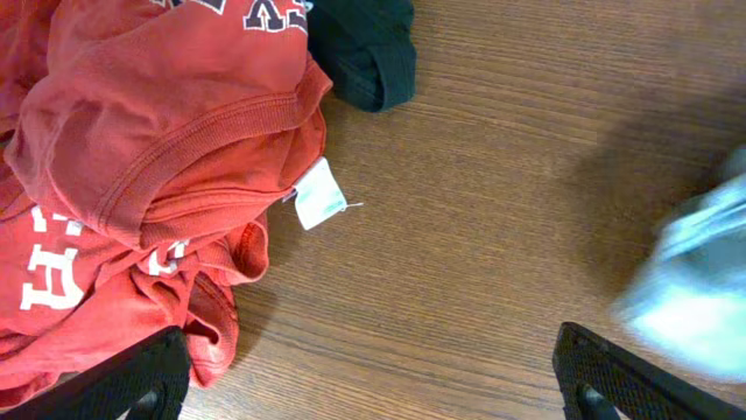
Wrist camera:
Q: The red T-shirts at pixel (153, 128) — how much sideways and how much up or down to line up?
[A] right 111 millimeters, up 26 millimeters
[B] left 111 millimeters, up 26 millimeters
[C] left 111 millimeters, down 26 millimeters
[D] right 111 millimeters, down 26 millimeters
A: [B]
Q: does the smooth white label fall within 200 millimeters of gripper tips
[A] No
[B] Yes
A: [B]
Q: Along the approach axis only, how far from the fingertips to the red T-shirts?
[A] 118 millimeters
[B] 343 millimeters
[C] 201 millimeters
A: [A]
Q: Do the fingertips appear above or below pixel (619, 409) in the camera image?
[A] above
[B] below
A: [A]
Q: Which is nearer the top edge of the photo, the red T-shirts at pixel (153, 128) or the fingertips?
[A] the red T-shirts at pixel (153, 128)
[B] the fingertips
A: [A]
